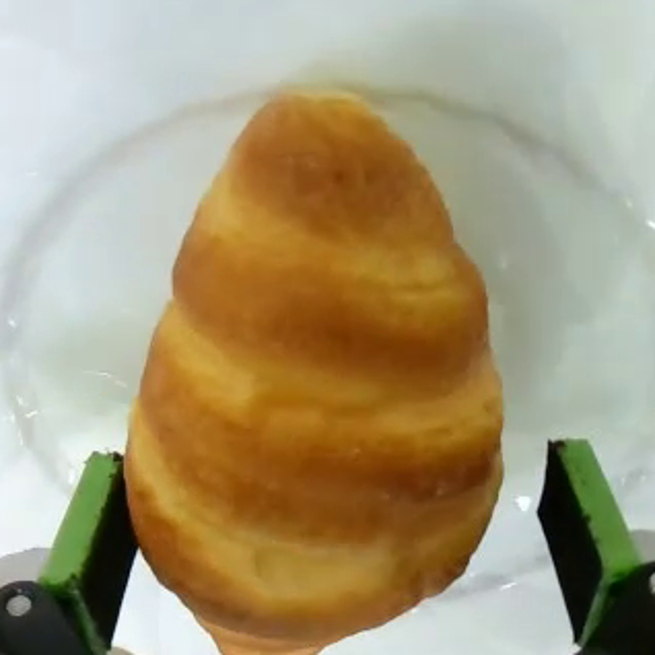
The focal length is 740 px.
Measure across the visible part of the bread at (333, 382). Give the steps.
True size ≈ 5.7 cm
Edges: (143, 382), (499, 382)
Size in the image = 499 - 143 = 356 px
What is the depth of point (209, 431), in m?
0.108
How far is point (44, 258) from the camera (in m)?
0.132
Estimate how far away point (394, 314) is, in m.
0.102
